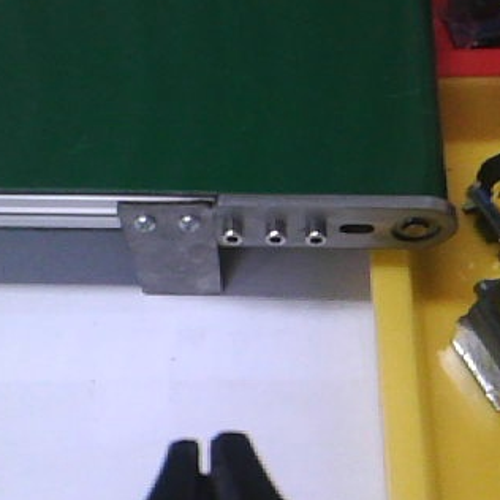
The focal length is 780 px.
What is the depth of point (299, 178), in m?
0.265
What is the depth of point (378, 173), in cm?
26.3
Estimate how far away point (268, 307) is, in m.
0.322
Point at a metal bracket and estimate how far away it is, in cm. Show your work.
Position in the image: (170, 236)
Opposite edges: (131, 249), (218, 247)
Span in the image = √((218 − 131)² + (249 − 247)²) = 87 px
Actual span ≈ 3.3 cm
Distance = focal length × actual span ÷ span in the image = 780 × 3.3 ÷ 87 = 29.6 cm
